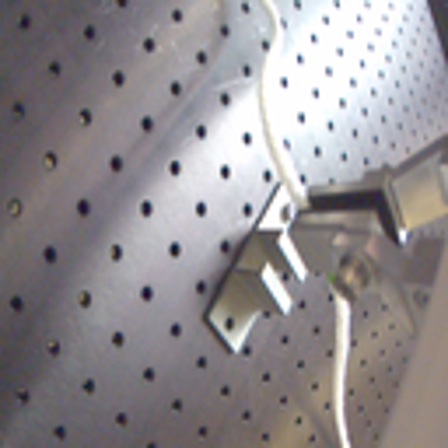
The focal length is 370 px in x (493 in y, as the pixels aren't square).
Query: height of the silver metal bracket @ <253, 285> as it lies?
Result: I'd say 2.8cm.
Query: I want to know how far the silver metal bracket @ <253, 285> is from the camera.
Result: That's 21.4cm.
